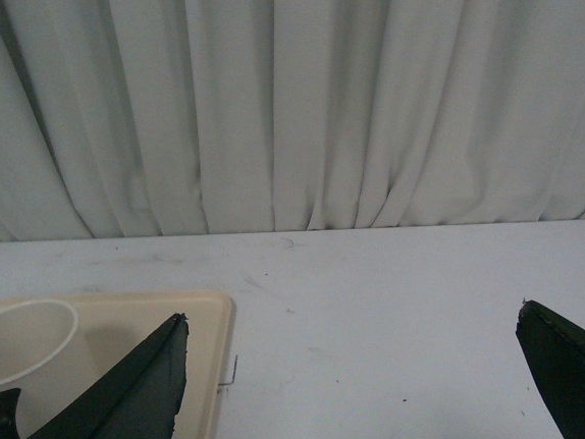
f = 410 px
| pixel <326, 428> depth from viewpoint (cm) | 35.3 |
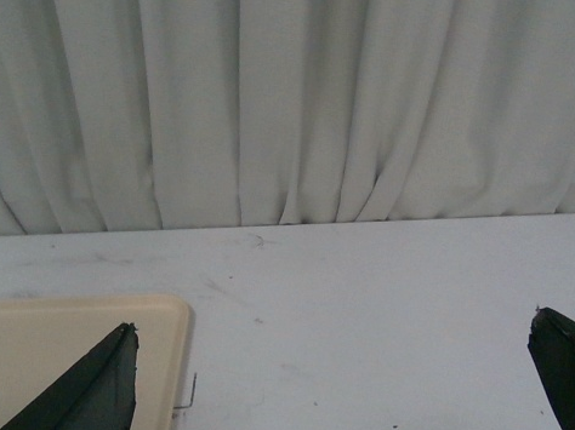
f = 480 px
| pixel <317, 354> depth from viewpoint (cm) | 44.8 |
